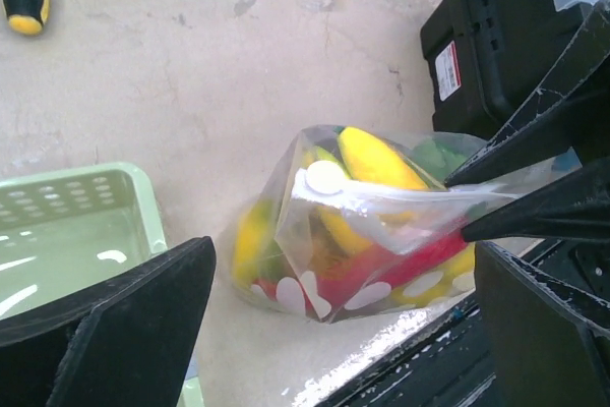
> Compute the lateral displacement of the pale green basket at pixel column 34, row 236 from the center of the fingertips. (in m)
left: 0.237
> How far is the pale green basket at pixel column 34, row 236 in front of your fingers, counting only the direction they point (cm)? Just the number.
10.0
